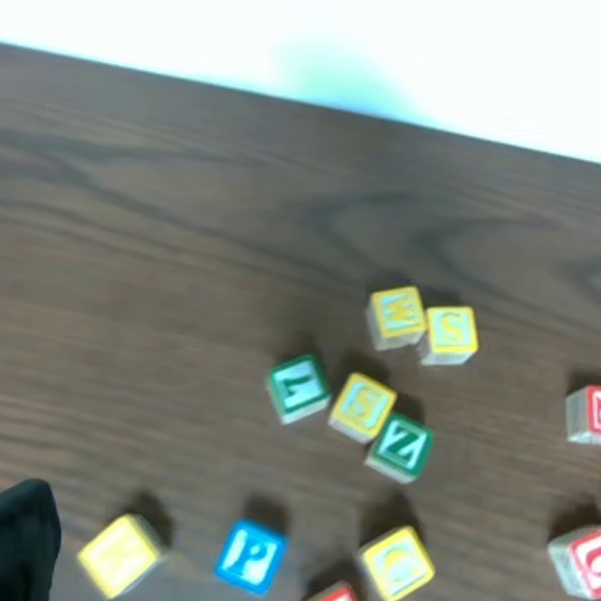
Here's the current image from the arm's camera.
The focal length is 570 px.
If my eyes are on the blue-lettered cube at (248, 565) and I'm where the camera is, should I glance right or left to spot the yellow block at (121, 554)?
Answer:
Left.
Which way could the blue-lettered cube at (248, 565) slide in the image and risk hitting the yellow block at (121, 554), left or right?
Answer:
Left.
